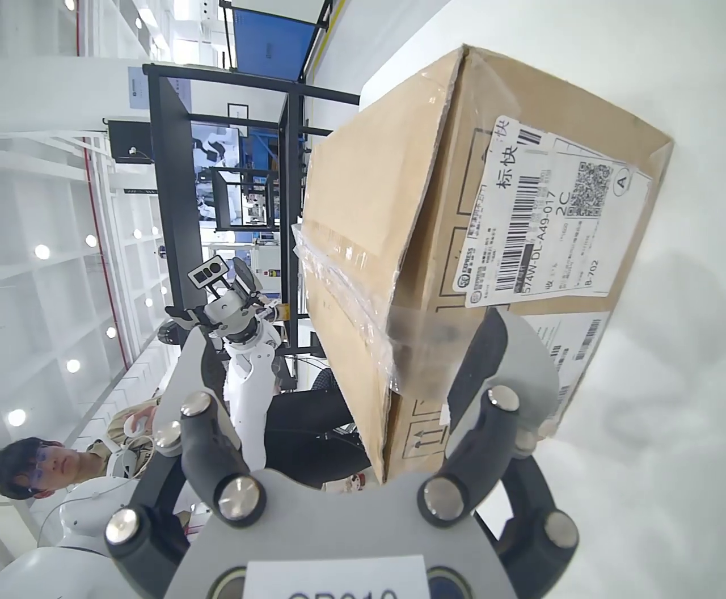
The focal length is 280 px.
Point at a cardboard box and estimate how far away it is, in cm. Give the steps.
Pixel: (389, 227)
Edges: (368, 452), (532, 68)
Size in pixels = √((532 − 368)² + (452 − 68)²) = 418 px
Actual size ≈ 22.6 cm
Depth = focal length × actual size / size in pixels = 280 × 22.6 / 418 = 15.1 cm
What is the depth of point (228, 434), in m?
0.07
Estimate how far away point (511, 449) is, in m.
0.06
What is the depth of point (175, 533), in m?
0.07
